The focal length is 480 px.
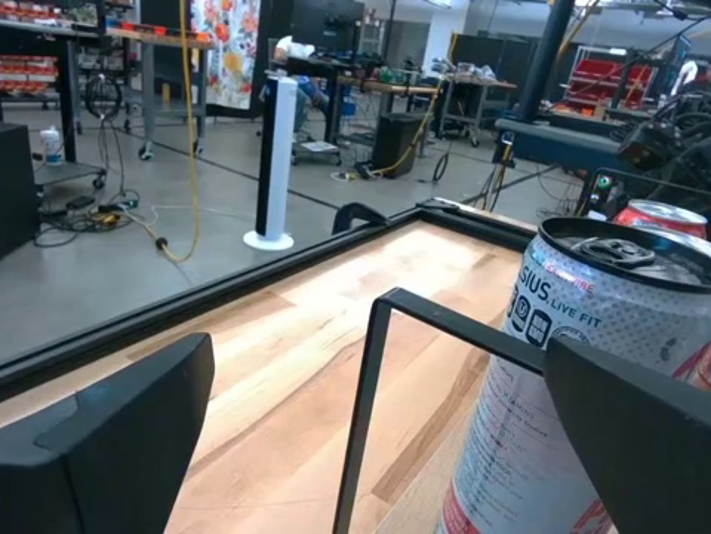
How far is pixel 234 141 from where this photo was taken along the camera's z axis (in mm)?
4586

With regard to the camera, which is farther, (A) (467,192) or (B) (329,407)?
(A) (467,192)

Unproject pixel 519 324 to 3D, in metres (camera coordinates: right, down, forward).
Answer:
(0.054, 0.019, 0.159)

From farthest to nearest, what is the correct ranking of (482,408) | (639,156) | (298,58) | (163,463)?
(298,58), (639,156), (482,408), (163,463)

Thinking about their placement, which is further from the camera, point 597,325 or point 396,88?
point 396,88

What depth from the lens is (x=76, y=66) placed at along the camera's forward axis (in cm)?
290.7

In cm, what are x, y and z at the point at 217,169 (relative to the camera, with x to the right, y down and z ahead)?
(-106.6, -74.5, 364.8)

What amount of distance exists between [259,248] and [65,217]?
1018 millimetres

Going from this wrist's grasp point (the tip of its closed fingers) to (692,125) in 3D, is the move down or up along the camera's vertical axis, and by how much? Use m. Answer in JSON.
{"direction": "up", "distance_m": 0.177}

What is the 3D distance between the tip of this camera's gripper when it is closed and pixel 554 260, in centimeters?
6.9

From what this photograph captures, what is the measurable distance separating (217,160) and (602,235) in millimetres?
4025

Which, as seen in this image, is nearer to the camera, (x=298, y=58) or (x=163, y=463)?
(x=163, y=463)

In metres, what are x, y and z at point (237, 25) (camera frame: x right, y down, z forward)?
(-1.092, -2.226, 4.389)

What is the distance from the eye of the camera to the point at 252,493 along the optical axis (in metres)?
0.284

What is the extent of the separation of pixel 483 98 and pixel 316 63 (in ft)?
5.857

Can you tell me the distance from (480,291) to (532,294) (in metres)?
0.462

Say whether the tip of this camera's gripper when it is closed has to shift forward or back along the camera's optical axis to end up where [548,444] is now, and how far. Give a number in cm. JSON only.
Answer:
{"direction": "forward", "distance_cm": 4.5}

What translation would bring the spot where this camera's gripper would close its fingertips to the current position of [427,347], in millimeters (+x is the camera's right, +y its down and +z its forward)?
(62, 57, 349)

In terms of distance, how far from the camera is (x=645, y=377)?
83 mm

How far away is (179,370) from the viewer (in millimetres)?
86

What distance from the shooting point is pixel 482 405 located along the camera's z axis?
180mm

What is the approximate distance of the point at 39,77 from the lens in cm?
347.9

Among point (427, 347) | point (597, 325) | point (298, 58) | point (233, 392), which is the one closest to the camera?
point (597, 325)

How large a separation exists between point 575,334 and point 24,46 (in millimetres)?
3305

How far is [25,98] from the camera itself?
3514 mm

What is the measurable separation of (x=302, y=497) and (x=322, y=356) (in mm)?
149

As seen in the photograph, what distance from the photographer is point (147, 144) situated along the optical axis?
11.551 ft
